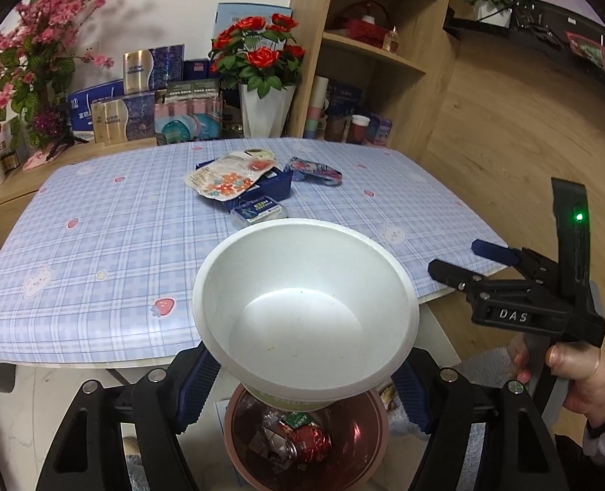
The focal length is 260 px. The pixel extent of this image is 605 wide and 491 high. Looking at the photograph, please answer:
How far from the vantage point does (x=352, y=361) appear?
0.359ft

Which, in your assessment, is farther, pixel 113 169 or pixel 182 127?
pixel 182 127

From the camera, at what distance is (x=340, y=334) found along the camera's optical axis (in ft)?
0.40

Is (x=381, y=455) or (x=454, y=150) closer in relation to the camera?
(x=381, y=455)

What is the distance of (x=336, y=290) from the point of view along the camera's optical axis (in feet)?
0.45

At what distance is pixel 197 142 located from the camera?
0.64 m

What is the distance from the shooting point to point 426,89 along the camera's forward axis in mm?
719

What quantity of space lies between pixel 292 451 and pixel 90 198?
0.72 metres

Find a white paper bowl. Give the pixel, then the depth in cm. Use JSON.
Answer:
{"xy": [304, 313], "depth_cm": 13.0}

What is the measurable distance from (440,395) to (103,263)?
0.40m

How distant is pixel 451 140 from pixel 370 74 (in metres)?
0.49

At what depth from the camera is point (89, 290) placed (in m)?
0.25

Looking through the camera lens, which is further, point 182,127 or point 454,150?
point 454,150

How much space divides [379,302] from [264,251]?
0.06 meters

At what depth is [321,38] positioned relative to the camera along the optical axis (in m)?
0.54

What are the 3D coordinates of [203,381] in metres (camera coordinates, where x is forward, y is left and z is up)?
(0.081, 0.038, -0.051)

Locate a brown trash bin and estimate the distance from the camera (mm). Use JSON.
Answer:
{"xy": [370, 458], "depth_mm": 292}

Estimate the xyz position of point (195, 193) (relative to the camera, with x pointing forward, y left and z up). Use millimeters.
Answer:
(442, 200, 100)

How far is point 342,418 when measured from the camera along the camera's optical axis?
466 millimetres
